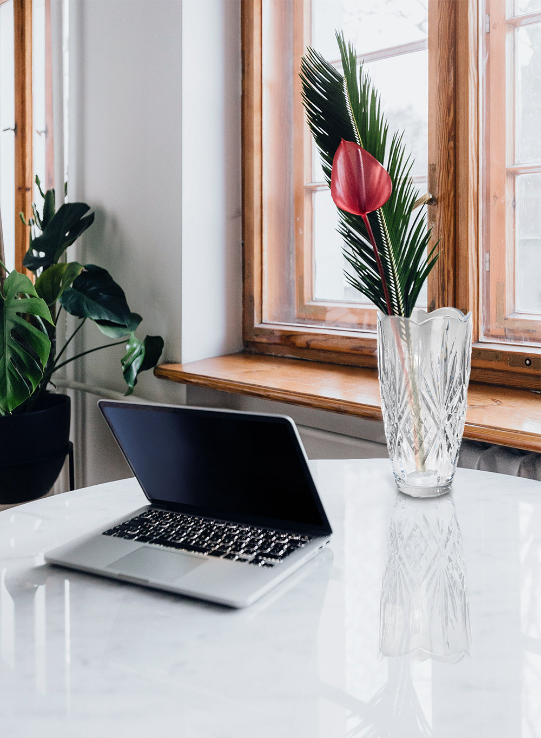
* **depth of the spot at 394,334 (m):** 1.3
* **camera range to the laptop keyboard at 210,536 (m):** 1.2
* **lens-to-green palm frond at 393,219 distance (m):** 1.4
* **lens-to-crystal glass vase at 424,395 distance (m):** 1.4
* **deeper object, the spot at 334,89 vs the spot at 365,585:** spot at 334,89
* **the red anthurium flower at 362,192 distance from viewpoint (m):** 1.2
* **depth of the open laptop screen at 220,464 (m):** 1.2
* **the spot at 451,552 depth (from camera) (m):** 1.2
